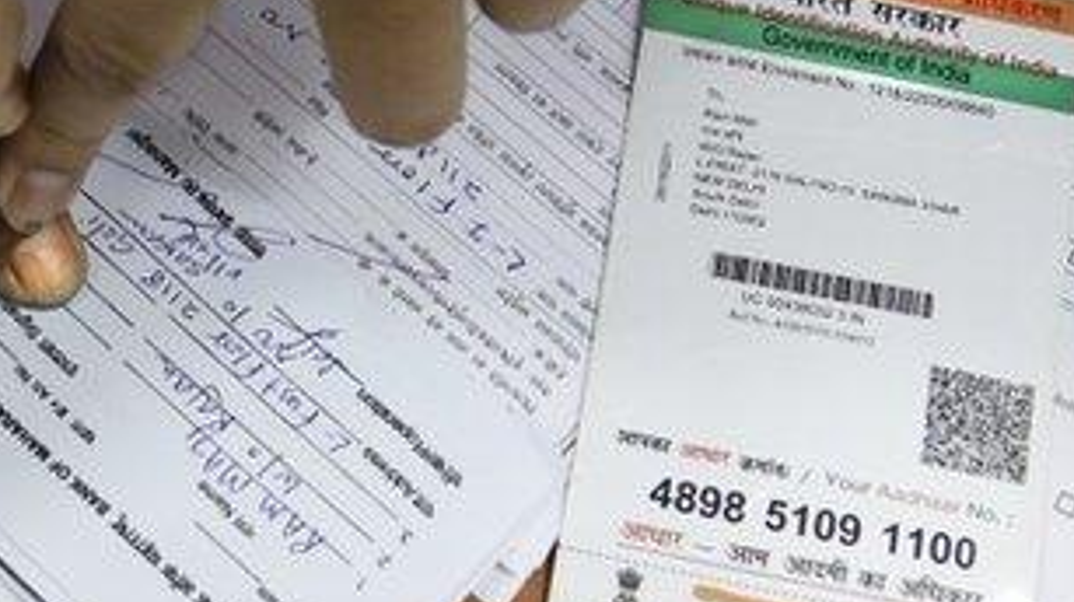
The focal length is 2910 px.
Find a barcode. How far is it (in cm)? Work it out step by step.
Pixel: (823, 285)
Endpoints: (715, 264), (932, 306)
Apparent size = sqrt((932 - 715)^2 + (306 - 264)^2) = 221 px
Real size: about 4.6 cm
Depth = focal length * real size / apparent size = 2910 * 4.6 / 221 = 60.6 cm
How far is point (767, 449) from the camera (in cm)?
59.6
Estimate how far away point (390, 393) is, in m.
0.60
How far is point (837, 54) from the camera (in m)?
0.62
